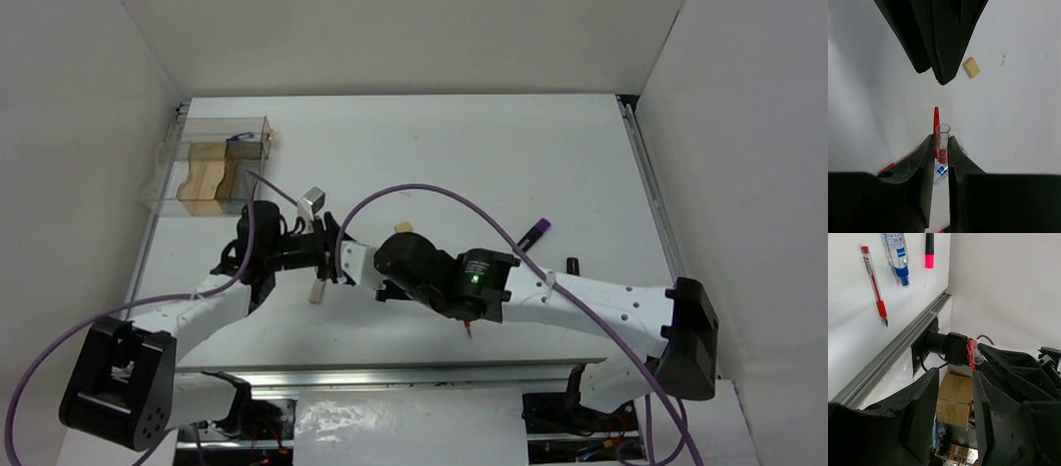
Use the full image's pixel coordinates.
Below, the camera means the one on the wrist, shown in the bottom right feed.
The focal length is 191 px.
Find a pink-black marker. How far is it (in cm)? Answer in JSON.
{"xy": [929, 250], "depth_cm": 45.9}
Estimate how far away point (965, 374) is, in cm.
100.9
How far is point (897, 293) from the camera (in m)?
0.375
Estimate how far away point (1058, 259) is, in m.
0.638
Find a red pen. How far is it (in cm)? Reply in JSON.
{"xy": [874, 284], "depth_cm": 29.3}
